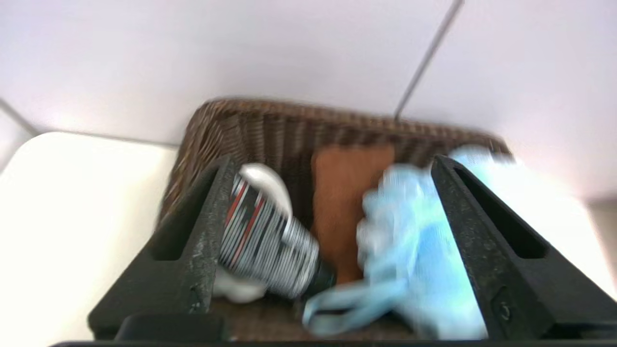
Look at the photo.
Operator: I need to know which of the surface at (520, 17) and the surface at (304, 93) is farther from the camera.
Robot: surface at (304, 93)
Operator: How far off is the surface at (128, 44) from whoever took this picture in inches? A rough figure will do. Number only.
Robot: 10
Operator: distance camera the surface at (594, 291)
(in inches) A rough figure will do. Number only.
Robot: 3
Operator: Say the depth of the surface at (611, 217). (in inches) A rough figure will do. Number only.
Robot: 15
